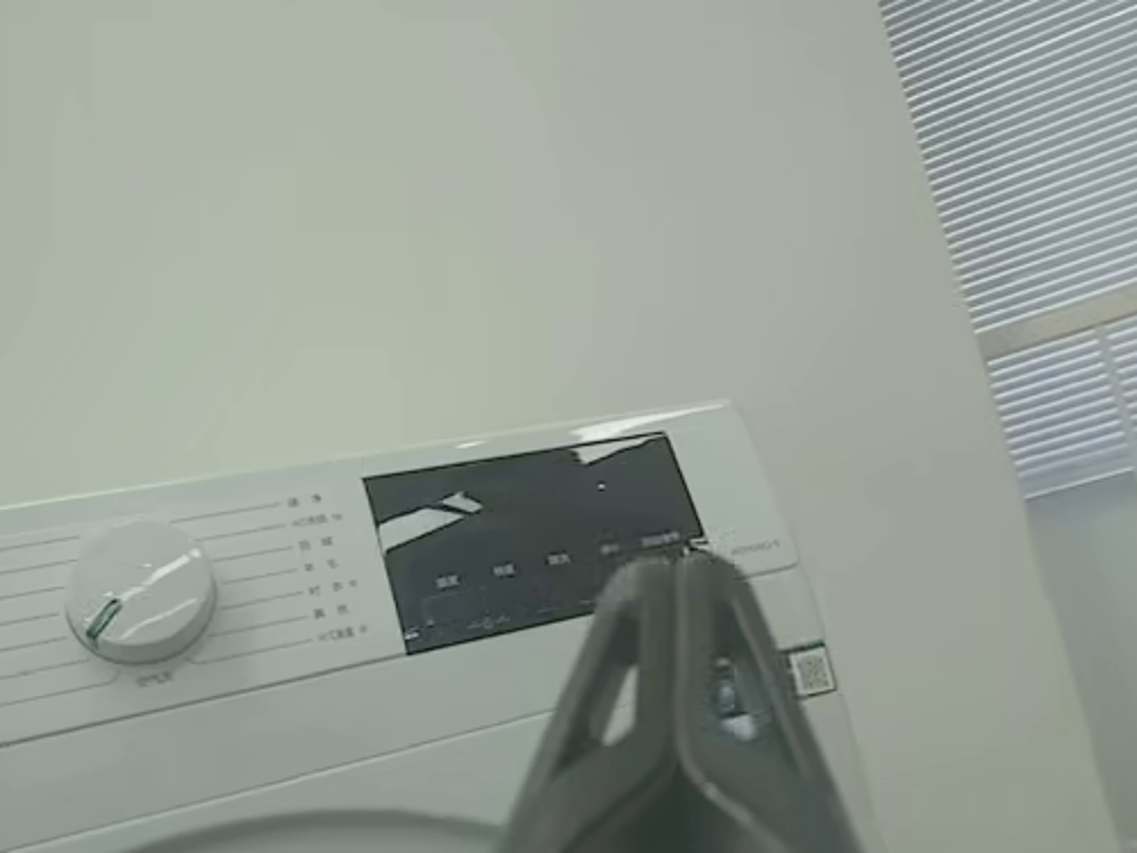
1. Would you mind estimating how wide the dial at pixel (x=142, y=590) is?
a) 3 centimeters b) 11 centimeters c) 6 centimeters
c
